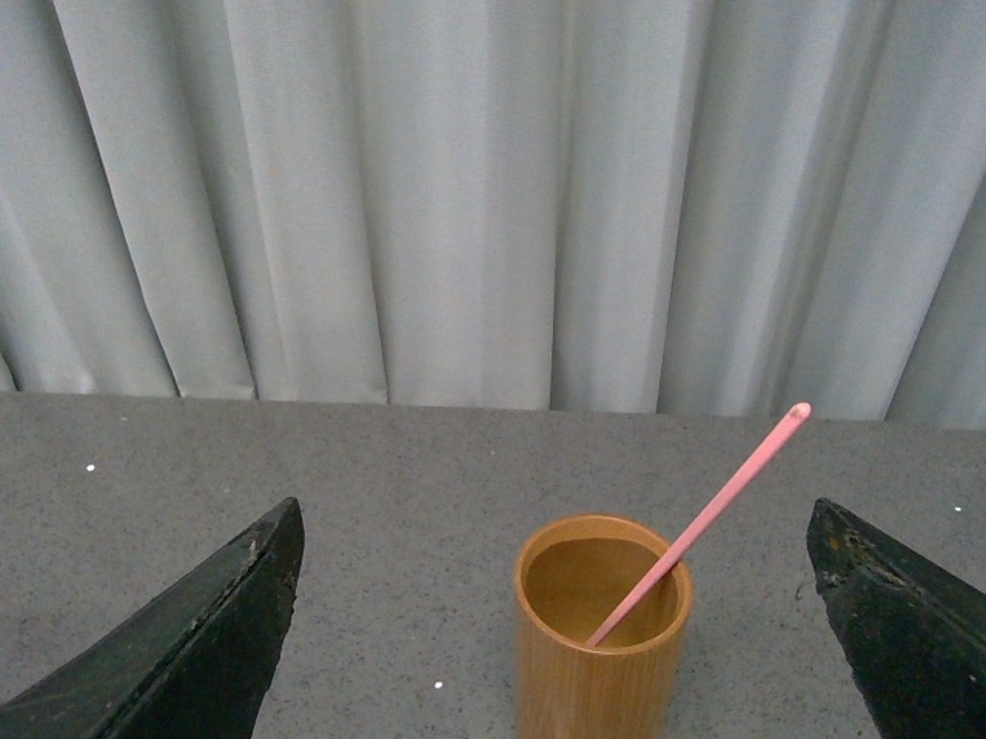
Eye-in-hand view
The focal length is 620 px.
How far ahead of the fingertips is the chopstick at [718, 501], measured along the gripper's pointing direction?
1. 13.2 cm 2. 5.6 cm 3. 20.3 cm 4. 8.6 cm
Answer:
1. 13.2 cm
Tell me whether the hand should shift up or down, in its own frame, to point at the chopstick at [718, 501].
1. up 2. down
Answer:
2. down
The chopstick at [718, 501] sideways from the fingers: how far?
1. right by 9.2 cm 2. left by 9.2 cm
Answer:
1. right by 9.2 cm
